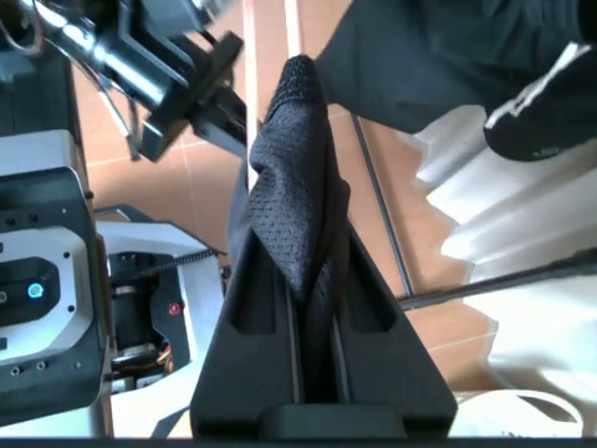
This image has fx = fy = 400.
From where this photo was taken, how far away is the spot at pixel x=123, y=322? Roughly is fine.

95 centimeters

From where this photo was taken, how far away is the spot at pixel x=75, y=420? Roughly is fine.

38 centimeters

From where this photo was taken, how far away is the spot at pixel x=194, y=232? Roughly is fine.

122 centimeters

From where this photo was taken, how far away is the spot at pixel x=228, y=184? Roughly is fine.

127 centimeters

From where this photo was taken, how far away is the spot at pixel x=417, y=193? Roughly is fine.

138 centimeters

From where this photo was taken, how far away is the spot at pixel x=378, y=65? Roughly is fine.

56 centimeters

